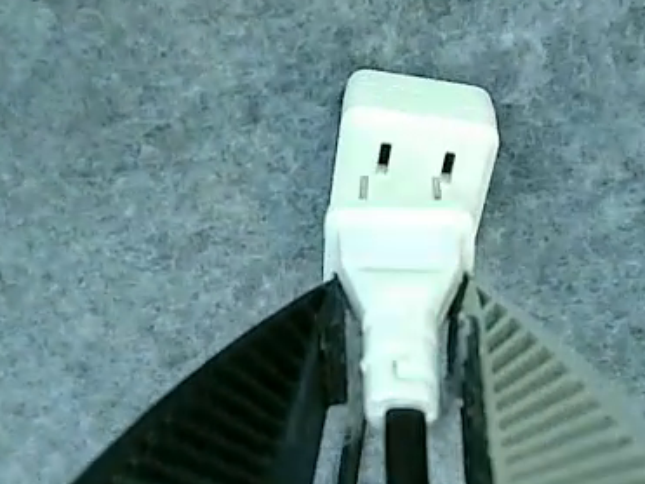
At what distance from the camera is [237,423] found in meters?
0.101

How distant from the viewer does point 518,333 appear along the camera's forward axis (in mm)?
114

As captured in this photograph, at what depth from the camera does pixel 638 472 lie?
84mm

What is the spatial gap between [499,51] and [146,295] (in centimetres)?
10.0

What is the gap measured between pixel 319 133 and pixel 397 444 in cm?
7.4

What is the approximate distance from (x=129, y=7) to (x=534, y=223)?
0.312 feet

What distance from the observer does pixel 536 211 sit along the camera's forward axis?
168 mm

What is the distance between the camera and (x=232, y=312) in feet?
0.629

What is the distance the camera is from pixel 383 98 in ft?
0.467

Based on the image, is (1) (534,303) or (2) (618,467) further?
(1) (534,303)

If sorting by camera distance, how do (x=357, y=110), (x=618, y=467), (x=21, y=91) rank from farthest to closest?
(x=21, y=91)
(x=357, y=110)
(x=618, y=467)

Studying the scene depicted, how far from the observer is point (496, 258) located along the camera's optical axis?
0.176m

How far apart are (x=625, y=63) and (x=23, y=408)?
17.0 centimetres

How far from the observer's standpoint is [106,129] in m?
0.171

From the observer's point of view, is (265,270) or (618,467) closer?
(618,467)

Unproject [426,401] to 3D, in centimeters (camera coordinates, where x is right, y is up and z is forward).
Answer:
(1.6, -2.4, 11.8)

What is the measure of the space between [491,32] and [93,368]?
0.128 m

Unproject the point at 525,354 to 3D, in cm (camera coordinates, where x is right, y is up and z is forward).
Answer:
(2.8, -1.6, 10.9)

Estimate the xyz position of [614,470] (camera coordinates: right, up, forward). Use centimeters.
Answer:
(3.2, -2.5, 8.5)

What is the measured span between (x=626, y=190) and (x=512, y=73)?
0.037m

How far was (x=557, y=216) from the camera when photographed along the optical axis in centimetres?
16.8

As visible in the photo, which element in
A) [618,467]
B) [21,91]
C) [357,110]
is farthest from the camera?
[21,91]

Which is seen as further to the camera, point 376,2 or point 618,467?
point 376,2
